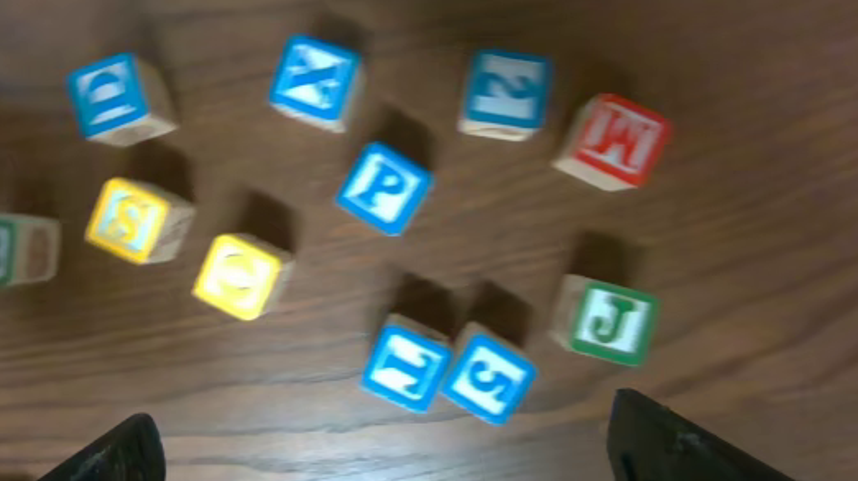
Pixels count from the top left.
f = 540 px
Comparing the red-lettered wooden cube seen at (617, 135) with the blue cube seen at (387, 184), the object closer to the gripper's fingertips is the blue cube.
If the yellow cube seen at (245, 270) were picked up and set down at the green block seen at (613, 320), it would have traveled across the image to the right.
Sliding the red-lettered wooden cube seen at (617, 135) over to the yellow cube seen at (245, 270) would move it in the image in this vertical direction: down.
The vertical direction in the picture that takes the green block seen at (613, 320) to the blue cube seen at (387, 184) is up.
